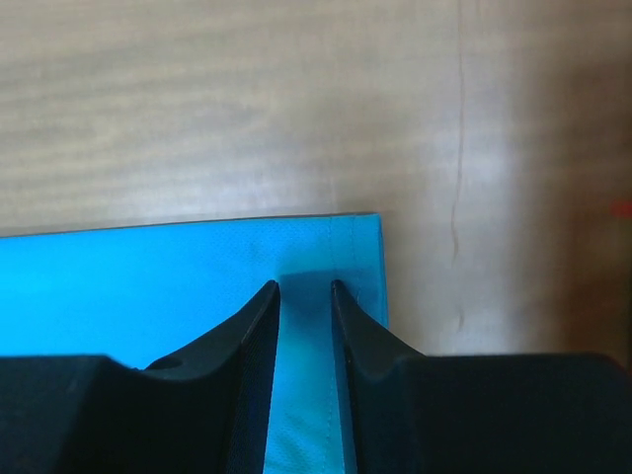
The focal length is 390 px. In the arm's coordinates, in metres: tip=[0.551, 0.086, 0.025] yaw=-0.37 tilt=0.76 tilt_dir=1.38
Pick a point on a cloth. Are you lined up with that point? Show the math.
Cloth: pixel (128, 295)
Where the gripper would land if lowered vertically: (304, 288)
Offset right in the picture: about -0.076 m
Offset up in the picture: about -0.006 m
Picture right, in the arm's axes = (cos(yaw), sin(yaw)) = (cos(-0.37), sin(-0.37)) = (0.932, -0.362)
Picture up, in the arm's axes = (-sin(yaw), cos(yaw)) = (0.362, 0.932)
Move = offset right * picture right + offset up * picture up = -0.076 * (0.932, -0.362) + (-0.006) * (0.362, 0.932) = (-0.073, 0.022) m
Goal = tip + move = (0.551, 0.086) + (-0.073, 0.022) = (0.478, 0.108) m
Length of the move = sqrt((-0.073)^2 + 0.022^2) = 0.076 m
Lined up (within 0.02 m)? 0.076 >= 0.02, so no
